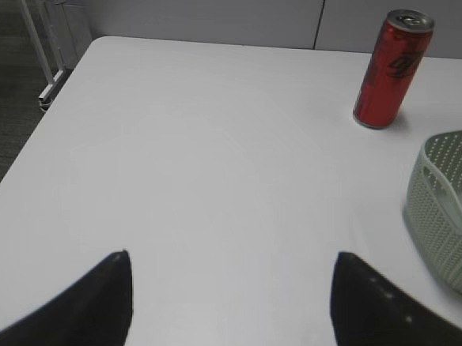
> Guess how far the red drink can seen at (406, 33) is from the lens.
Maybe 0.434 m.
> On which side, left or right, of the fingers is the red drink can?
Pretty sure it's right.
> Which way, up or down in the wrist camera picture, should the jaws move so they point straight at the red drink can?
Shift up, then it points at the red drink can.
